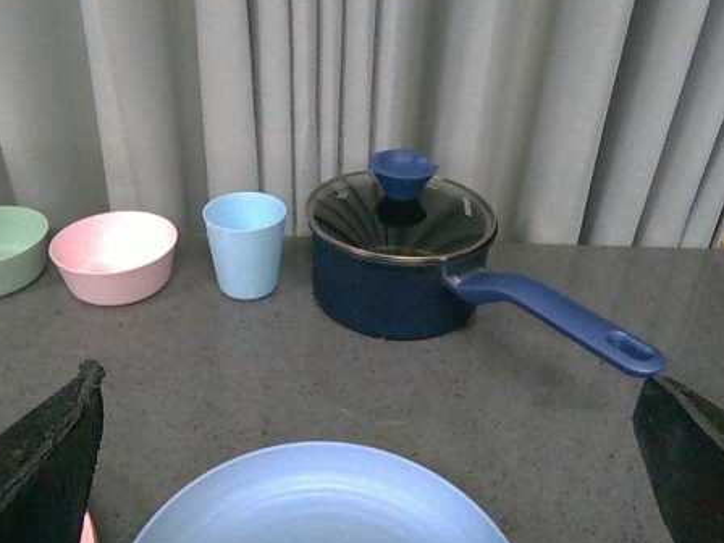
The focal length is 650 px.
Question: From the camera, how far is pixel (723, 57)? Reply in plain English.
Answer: Seen from the camera, pixel (723, 57) lies at a depth of 60.9 cm.

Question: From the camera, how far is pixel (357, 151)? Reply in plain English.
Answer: Seen from the camera, pixel (357, 151) lies at a depth of 66.3 cm.

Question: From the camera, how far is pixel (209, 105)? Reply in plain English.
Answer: Seen from the camera, pixel (209, 105) lies at a depth of 62.8 cm.

